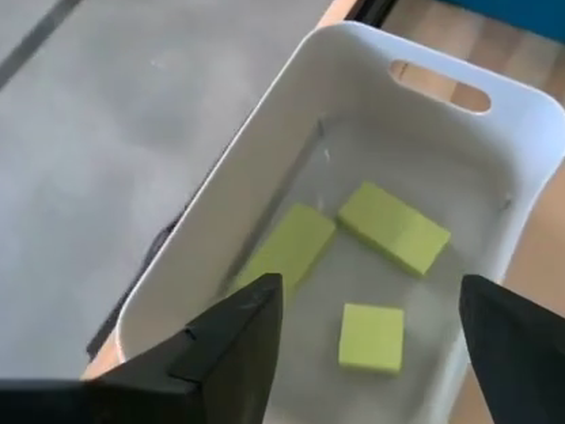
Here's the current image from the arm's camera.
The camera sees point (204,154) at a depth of 1285 mm.
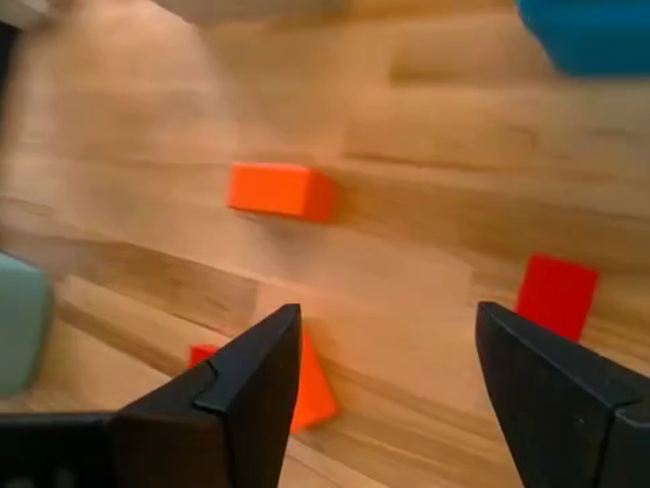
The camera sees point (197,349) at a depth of 304 mm.
